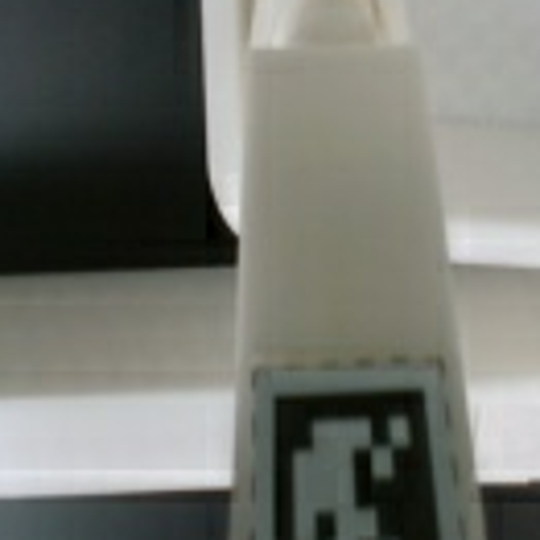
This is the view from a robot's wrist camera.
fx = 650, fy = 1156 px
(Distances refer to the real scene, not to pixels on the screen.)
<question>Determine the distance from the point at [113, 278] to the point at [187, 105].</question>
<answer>Around 39 millimetres, point to point.</answer>
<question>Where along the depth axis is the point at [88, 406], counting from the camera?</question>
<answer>171 millimetres.</answer>
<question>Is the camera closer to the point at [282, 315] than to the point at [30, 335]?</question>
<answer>Yes.</answer>
